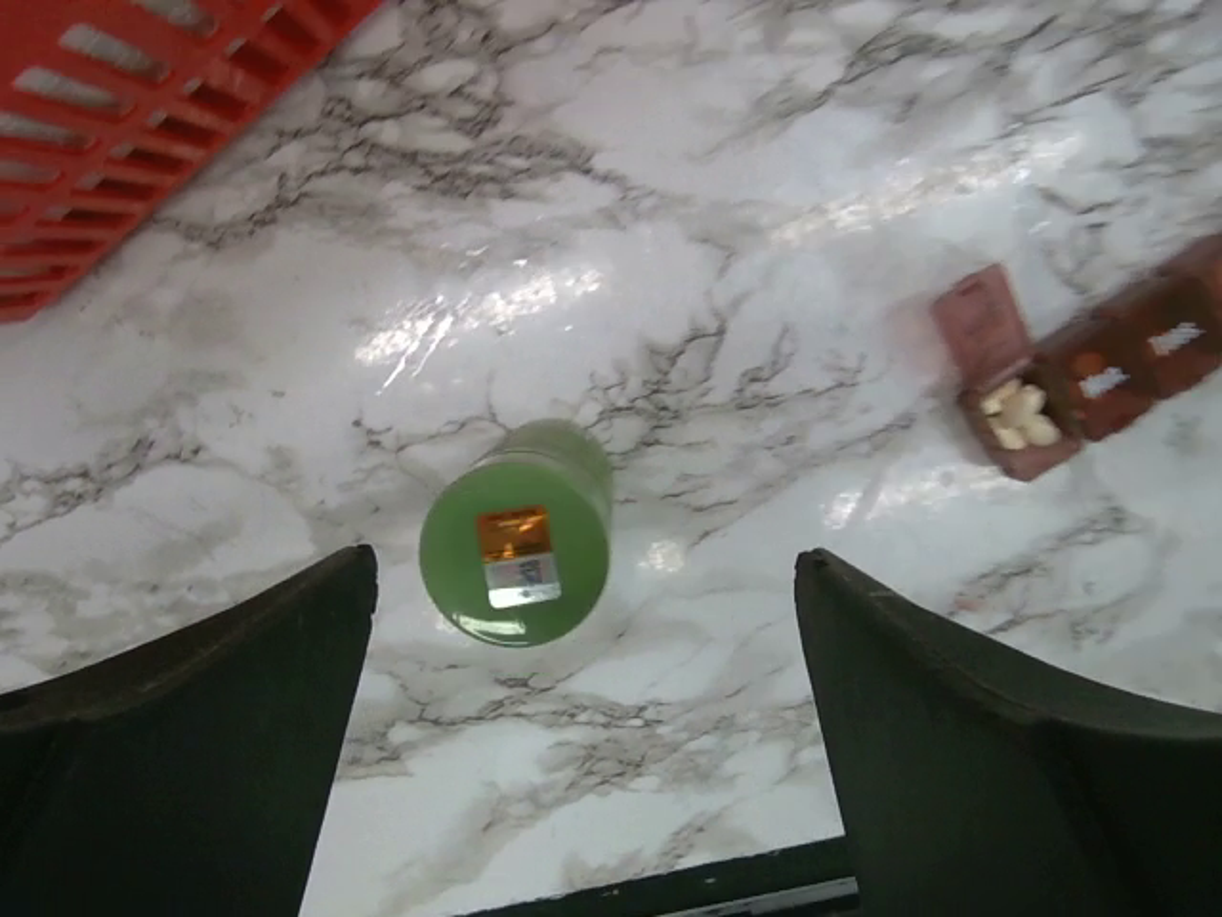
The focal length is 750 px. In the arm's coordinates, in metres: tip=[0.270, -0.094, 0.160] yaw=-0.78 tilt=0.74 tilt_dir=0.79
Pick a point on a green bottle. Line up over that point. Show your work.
Green bottle: pixel (516, 539)
Where the gripper would land: (590, 517)
Gap right in the image: about -0.020 m
Gap up in the image: about -0.006 m
Image right, in the arm's axes = (cos(yaw), sin(yaw)) = (cos(-0.78), sin(-0.78)) = (0.711, -0.703)
Image up, in the arm's axes = (-sin(yaw), cos(yaw)) = (0.703, 0.711)
Move = gap right * image right + gap up * image up = -0.020 * (0.711, -0.703) + (-0.006) * (0.703, 0.711) = (-0.018, 0.010) m
New position = tip + move = (0.270, -0.094) + (-0.018, 0.010) = (0.252, -0.084) m
Length of the move = sqrt((-0.018)^2 + 0.010^2) = 0.021 m
Lined up before the move (within 0.02 m)? 0.021 >= 0.02, so no
